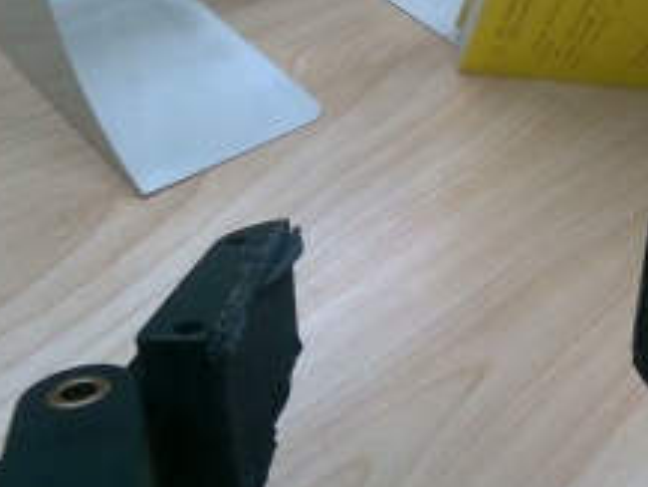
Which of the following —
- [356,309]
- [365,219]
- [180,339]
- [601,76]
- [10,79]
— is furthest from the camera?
[601,76]

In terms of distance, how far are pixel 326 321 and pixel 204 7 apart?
18.0cm

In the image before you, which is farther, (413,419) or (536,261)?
(536,261)

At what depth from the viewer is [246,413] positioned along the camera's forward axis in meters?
0.084

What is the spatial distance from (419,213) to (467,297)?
40mm

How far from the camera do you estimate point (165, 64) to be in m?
0.284

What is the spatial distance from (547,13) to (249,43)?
0.131 metres

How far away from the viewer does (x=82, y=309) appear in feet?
0.669

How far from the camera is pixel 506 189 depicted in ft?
0.819

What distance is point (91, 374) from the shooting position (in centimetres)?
8.0

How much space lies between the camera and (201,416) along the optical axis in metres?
0.079

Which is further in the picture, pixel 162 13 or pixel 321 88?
pixel 162 13

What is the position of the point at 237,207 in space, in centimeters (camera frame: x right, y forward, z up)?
(-2.9, 23.5, 1.2)

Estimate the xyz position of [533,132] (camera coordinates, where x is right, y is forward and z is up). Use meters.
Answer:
(0.091, 0.275, 0.048)

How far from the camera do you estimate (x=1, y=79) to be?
272 millimetres

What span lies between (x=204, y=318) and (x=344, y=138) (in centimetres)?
19.0

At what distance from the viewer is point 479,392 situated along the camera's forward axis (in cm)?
19.0

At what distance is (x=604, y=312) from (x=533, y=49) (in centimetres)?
13.4

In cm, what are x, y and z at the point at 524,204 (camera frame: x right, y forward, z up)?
(7.8, 24.5, 1.5)

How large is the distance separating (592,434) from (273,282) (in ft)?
0.435

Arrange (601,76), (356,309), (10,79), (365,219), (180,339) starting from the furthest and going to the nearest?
(601,76) → (10,79) → (365,219) → (356,309) → (180,339)

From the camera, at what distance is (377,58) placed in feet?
0.991

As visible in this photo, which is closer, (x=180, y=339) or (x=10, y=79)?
(x=180, y=339)
